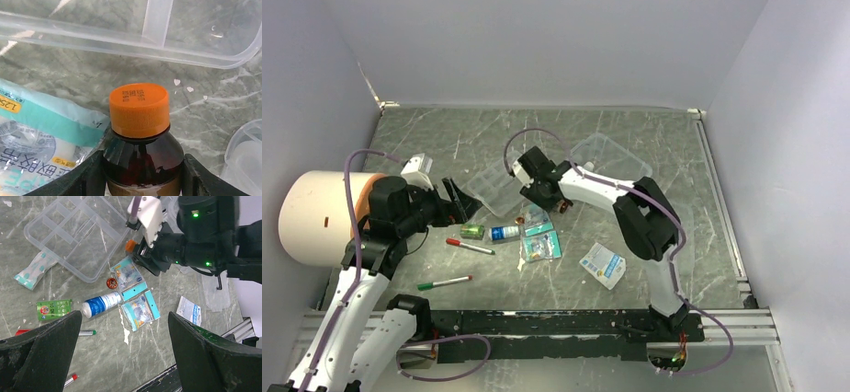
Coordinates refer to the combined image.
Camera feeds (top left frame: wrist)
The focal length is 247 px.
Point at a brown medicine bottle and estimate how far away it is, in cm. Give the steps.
Location: (142, 178)
Edge pixels: (104, 169), (180, 169)
Size in pixels = 180 - 104 = 76 px
Actual size ≈ 3.9 cm
Distance = focal length * actual size / size in pixels = 247 * 3.9 / 76 = 12.7 cm
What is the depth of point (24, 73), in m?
0.120
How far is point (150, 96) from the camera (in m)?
0.115
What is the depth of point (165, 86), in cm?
14.8
